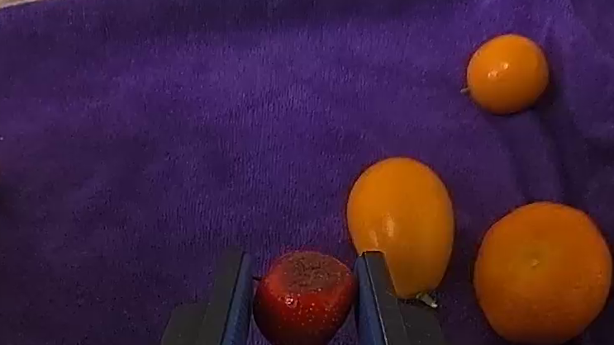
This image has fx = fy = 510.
(1) Between the little red fruit at pixel [304, 295] and the big round orange at pixel [543, 269], which one is actually smaller?
A. the little red fruit
B. the big round orange
Solution: A
(2) For a robot that picked up the smaller orange at pixel [506, 72], which way would it carry it to reach the little red fruit at pixel [304, 295], left or right in the frame?
A. left
B. right
Solution: A
(3) Judging by depth from the camera, is the little red fruit at pixel [304, 295] closer or farther than the smaller orange at pixel [506, 72]?
A. closer
B. farther
Solution: A
(4) To place the smaller orange at pixel [506, 72] at the little red fruit at pixel [304, 295], would a person move it down or up in the picture?
A. down
B. up
Solution: A
(5) The big round orange at pixel [543, 269] is fixed in place. Closer to the camera or farther from it: which way does the smaller orange at pixel [506, 72] have to go to reach it?
A. closer
B. farther
Solution: A
(6) In the picture, would the little red fruit at pixel [304, 295] be moved right or left to get to the big round orange at pixel [543, 269]?
A. left
B. right
Solution: B
